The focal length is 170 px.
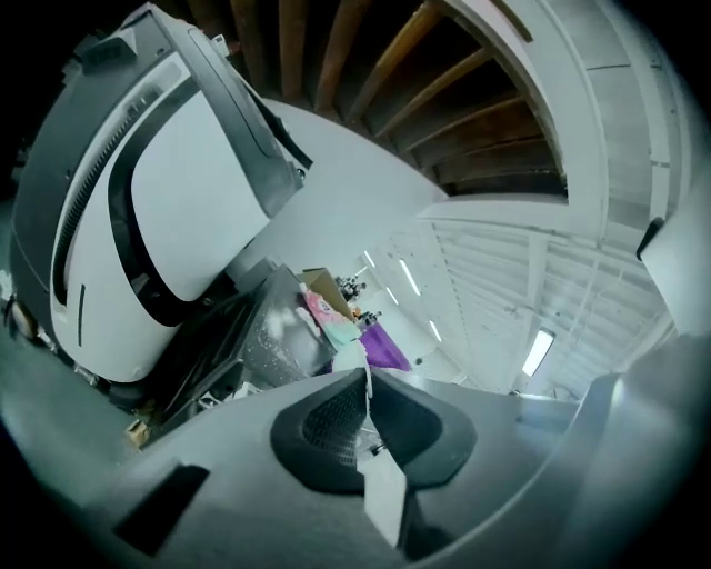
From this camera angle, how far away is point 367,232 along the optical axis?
5.386 ft

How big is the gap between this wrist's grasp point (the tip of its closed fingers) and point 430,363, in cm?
664.3

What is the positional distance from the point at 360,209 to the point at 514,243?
5.476ft

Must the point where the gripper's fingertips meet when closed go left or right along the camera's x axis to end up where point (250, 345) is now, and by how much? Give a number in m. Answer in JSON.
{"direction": "left", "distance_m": 0.167}

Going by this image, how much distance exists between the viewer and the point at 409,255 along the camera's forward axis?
393.5 cm

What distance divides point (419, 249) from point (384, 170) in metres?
2.21

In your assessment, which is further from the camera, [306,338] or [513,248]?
[513,248]

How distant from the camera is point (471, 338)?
361.3cm

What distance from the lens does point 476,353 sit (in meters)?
3.79

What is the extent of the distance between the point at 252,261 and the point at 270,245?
0.23 m

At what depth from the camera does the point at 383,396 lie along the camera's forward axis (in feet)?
0.29

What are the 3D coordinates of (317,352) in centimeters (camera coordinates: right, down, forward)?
(-10.9, 16.5, 38.6)

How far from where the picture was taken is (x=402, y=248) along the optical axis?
4.02 meters

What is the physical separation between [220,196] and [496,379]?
18.450 ft

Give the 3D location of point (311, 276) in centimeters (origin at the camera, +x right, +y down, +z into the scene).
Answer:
(-32.9, -5.9, 107.2)

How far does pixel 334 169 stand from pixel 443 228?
179.7cm

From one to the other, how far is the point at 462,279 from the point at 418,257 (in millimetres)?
1191

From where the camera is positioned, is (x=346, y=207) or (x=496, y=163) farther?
(x=346, y=207)

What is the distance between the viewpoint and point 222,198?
213 mm

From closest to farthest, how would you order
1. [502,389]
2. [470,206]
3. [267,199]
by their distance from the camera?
[267,199] → [470,206] → [502,389]

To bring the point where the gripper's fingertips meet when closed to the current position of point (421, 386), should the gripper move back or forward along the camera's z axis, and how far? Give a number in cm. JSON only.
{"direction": "back", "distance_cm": 3.2}

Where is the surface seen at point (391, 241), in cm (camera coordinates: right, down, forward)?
(78.9, -115.4, 433.7)

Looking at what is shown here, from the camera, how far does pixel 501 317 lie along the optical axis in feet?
7.34

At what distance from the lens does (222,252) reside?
30.1 centimetres

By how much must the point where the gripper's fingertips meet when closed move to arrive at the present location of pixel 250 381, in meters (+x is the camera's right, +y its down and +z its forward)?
(-0.168, 0.086, 0.087)

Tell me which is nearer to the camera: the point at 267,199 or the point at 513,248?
the point at 267,199

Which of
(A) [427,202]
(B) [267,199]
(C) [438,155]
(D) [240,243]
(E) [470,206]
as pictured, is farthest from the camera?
(A) [427,202]
